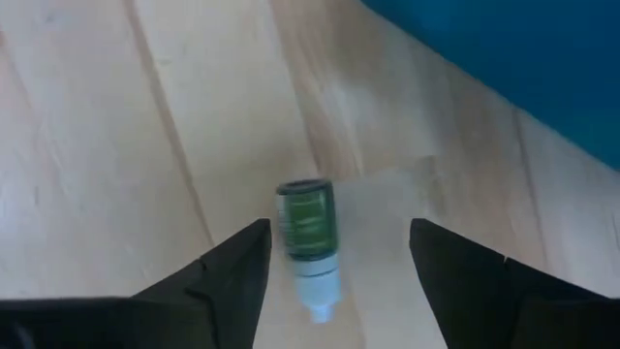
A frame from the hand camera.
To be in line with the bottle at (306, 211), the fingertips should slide 0.5 in left.
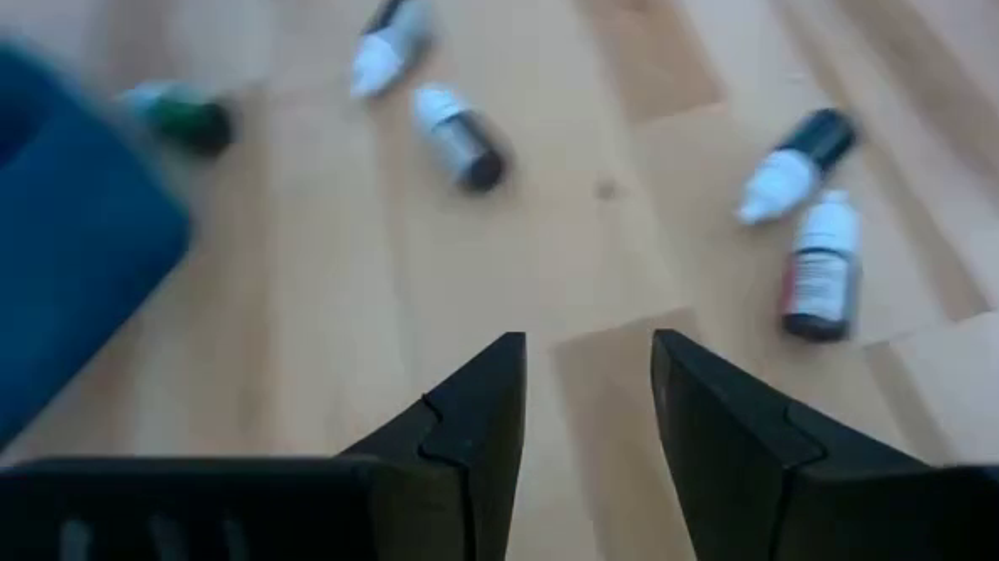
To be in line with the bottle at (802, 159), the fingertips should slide 2.8 in right.
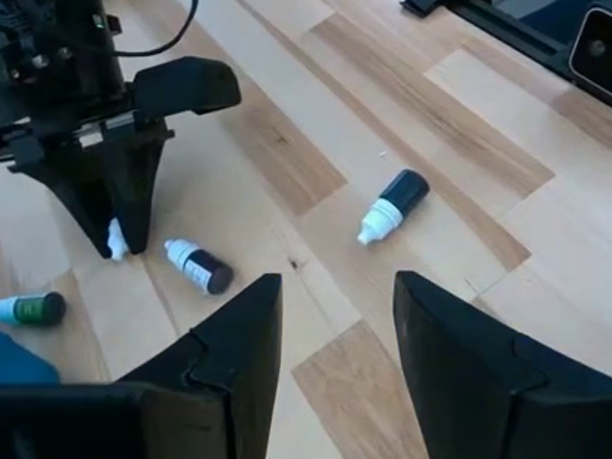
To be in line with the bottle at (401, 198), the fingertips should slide 1.8 in right.
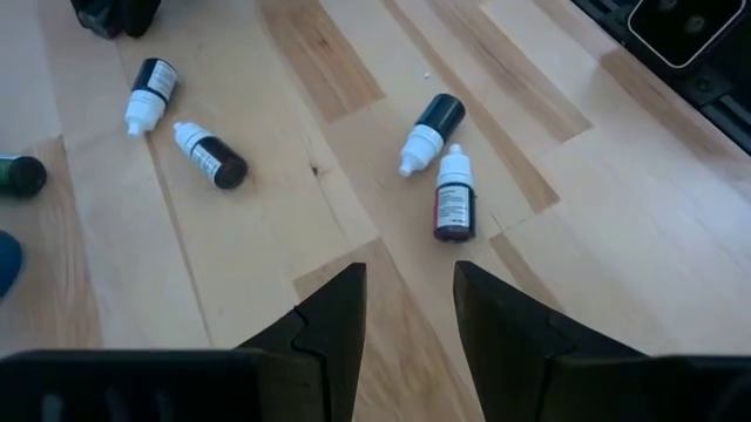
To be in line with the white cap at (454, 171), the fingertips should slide 1.0 in right.
